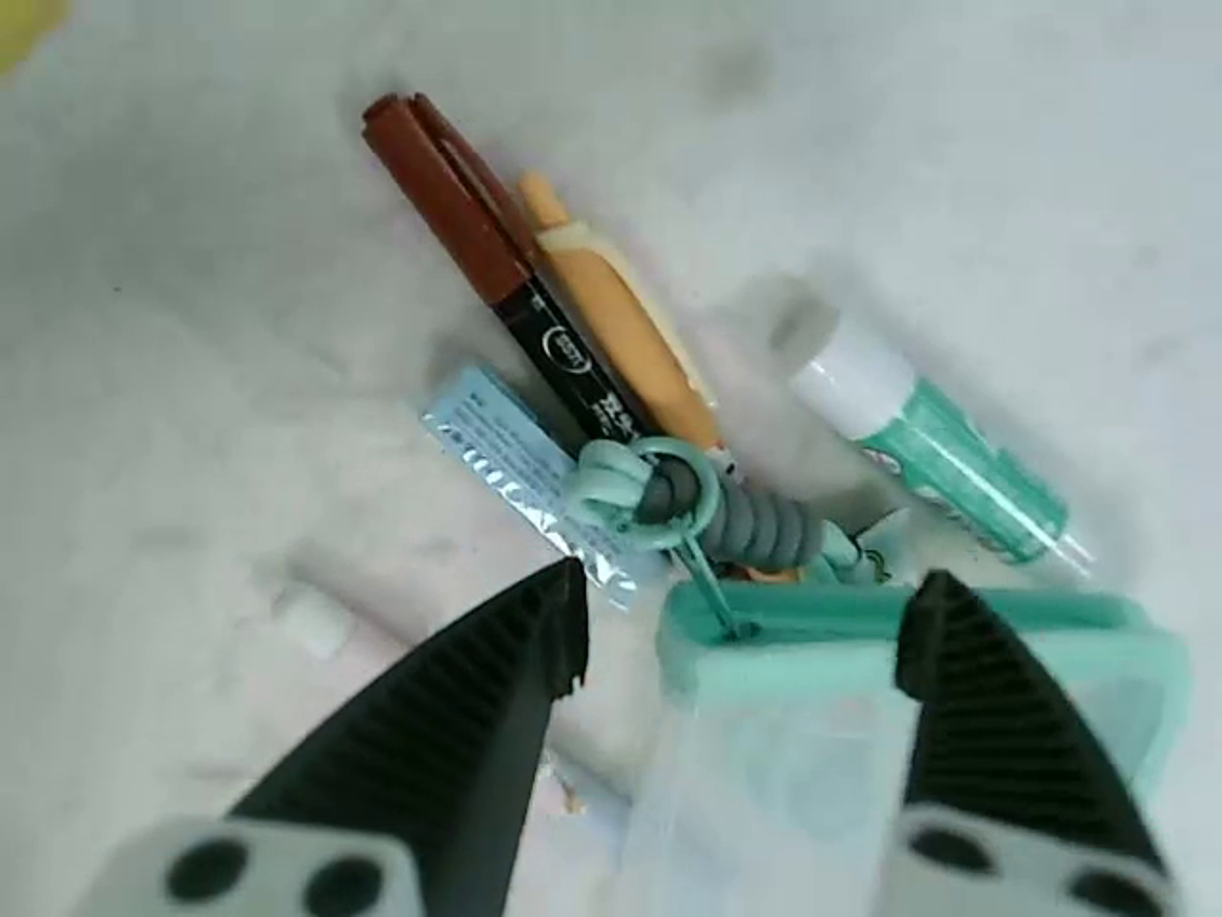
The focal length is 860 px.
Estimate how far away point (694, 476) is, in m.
0.174
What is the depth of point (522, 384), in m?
0.183
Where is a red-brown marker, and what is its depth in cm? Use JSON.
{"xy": [478, 241], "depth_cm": 16.7}
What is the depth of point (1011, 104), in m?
0.184
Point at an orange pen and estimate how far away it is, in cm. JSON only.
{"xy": [613, 325], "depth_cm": 17.6}
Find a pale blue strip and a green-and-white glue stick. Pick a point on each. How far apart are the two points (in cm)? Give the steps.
Pale blue strip: at (518, 480), depth: about 17.4 cm
Green-and-white glue stick: at (934, 461), depth: about 18.5 cm
Offset in the image plane: about 8.8 cm
Depth offset = 18.5 - 17.4 = 1.1 cm
Straight-line distance = sqrt(offset in the image plane^2 + depth offset^2) = sqrt(8.8^2 + 1.1^2) = 8.9 cm
